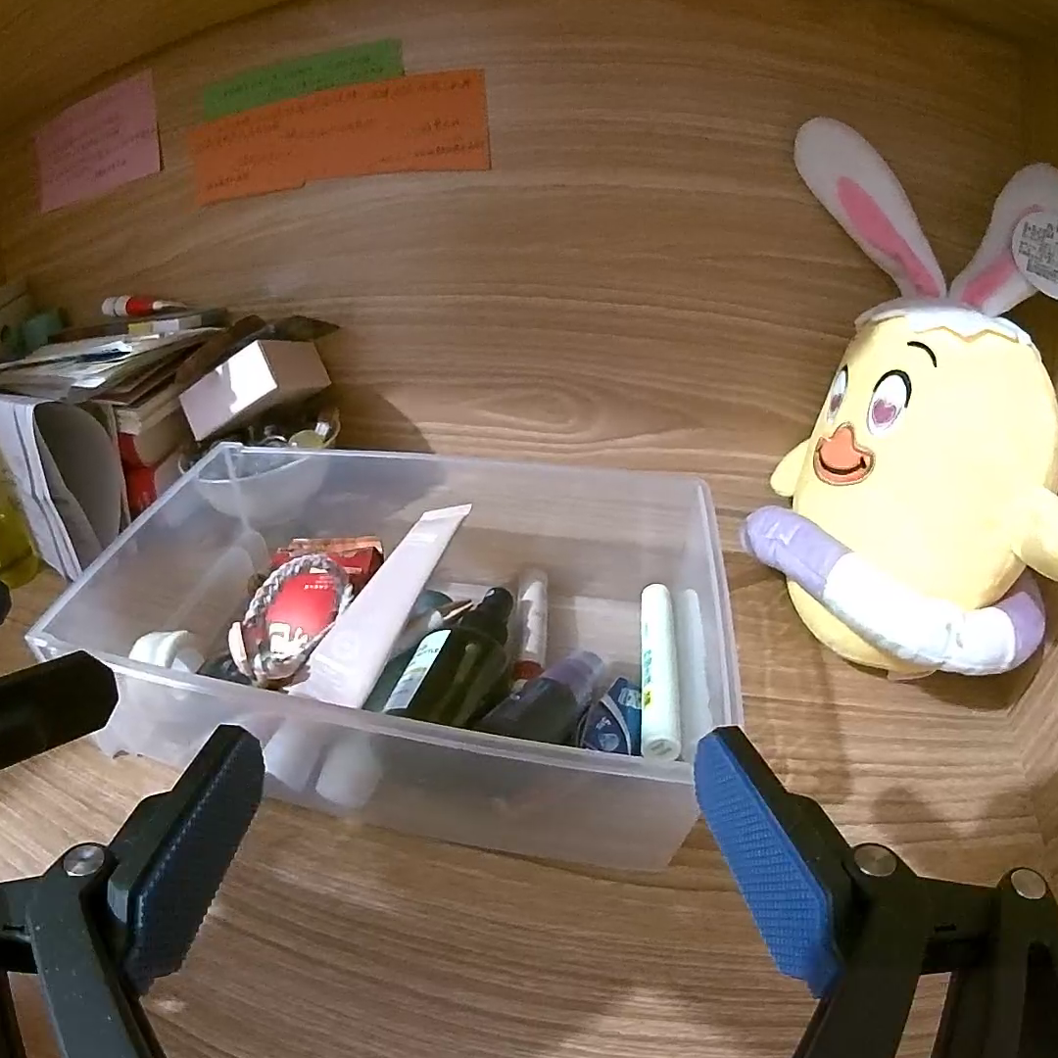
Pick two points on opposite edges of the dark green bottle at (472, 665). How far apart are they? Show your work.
True span ~ 3.5 cm
Opposite edges: (424, 639), (503, 683)
Span in the image = sqrt((503 - 424)**2 + (683 - 639)**2) = 90 px
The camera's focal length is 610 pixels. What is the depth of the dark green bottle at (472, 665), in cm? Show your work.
Depth = focal length * true span / span in the image = 610 * 3.5 / 90 = 23.7 cm
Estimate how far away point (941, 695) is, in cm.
23.9
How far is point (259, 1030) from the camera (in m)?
0.150
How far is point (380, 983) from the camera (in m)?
0.167
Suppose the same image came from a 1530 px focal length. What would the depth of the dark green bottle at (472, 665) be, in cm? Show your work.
Depth = focal length * true span / span in the image = 1530 * 3.5 / 90 = 59.5 cm
